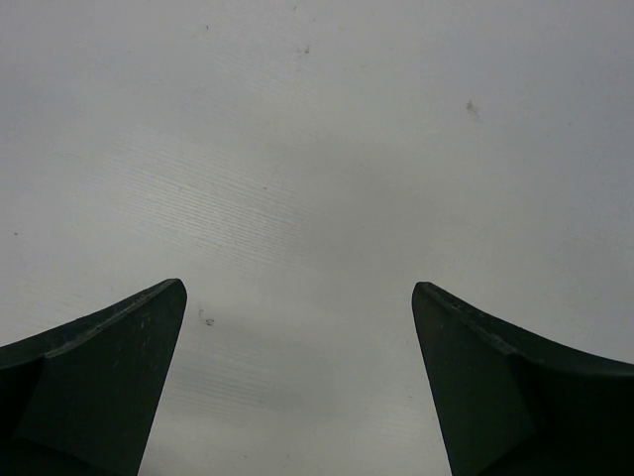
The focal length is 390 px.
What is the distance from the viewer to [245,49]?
0.36 m

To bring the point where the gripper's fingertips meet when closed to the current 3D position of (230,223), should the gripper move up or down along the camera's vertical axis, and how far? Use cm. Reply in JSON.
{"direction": "up", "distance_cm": 3.5}

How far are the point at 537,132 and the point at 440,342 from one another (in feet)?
1.39

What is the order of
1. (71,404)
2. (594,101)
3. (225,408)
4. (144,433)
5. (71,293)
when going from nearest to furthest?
(71,404) → (144,433) → (71,293) → (225,408) → (594,101)

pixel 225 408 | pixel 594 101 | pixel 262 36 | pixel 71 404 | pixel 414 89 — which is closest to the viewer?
pixel 71 404

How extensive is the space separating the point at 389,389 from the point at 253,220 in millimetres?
210

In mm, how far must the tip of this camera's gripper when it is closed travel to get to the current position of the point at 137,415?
68

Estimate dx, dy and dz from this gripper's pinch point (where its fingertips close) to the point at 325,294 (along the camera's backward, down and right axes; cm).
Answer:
(-21.5, 3.0, 1.7)

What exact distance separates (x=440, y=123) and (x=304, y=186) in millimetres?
166

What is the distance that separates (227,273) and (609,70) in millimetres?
527

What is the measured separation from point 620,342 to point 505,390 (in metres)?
0.51

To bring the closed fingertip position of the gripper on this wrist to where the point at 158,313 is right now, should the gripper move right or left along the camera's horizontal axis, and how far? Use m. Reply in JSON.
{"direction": "left", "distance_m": 0.044}

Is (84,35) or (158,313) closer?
(158,313)

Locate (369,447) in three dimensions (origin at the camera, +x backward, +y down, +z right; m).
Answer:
(-0.369, 0.195, 0.055)

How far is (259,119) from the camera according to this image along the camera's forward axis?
356mm

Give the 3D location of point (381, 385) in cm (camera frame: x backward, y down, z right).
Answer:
(-37.6, 13.7, 6.7)

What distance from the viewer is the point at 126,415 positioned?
0.10 metres

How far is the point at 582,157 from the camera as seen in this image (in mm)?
461

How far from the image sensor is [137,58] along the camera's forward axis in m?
0.33

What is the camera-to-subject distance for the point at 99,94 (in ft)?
1.05

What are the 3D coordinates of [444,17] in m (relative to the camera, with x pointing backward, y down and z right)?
(-0.417, -0.247, 0.143)

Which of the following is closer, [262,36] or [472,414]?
[472,414]

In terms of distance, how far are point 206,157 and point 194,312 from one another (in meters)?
0.14

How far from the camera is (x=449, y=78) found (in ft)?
1.36

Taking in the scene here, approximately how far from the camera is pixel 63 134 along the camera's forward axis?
0.31 metres

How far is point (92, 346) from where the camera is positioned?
0.09m

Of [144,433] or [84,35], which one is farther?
[84,35]
